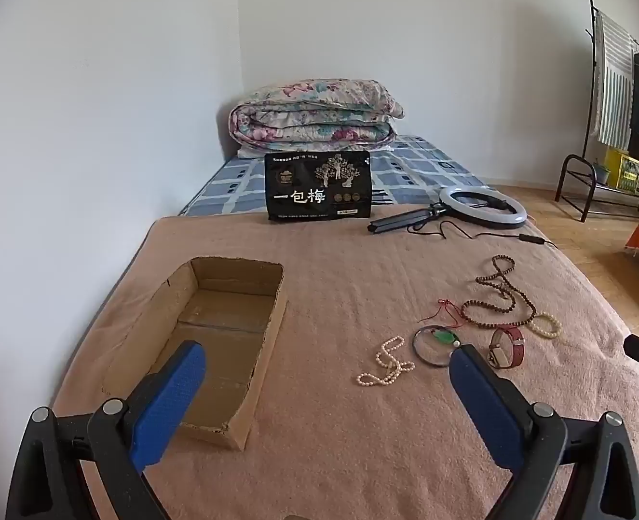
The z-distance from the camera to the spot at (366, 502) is 0.21 m.
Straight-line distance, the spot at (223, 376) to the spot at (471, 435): 0.30 m.
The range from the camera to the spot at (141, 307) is 0.44 m.
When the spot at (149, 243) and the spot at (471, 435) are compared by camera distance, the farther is the spot at (149, 243).
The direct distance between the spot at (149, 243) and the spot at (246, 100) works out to 0.77 m.
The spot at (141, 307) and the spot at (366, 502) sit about 0.44 m from each other.
